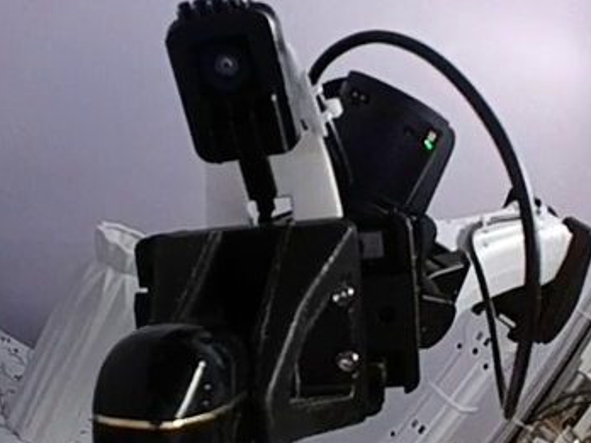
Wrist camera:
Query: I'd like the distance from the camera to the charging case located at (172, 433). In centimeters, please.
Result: 8.8 cm
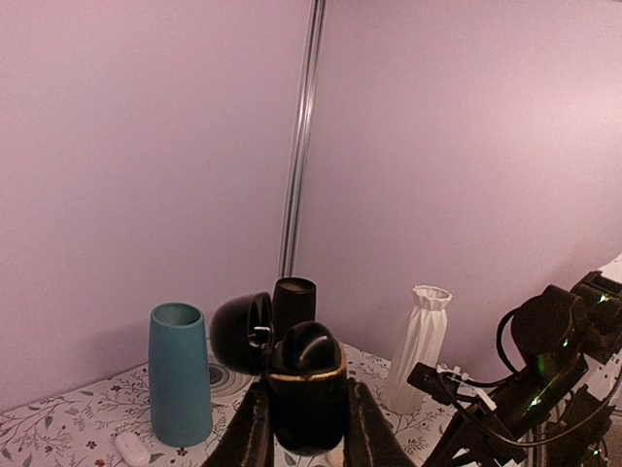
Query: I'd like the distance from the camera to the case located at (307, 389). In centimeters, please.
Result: 7.5 cm
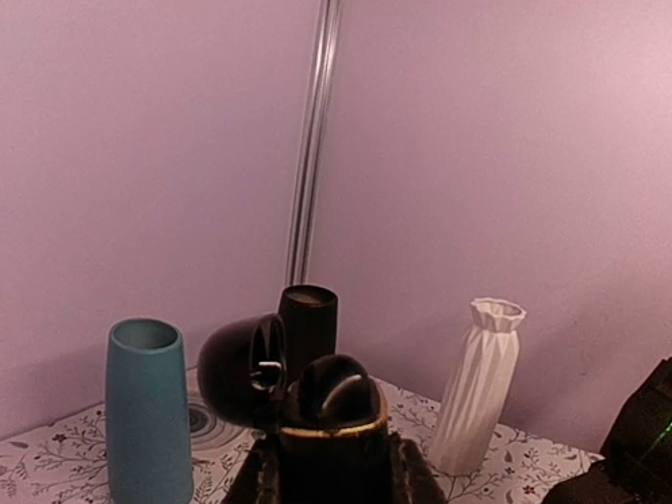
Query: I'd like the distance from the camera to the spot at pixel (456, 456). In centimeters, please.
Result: 56.0 cm
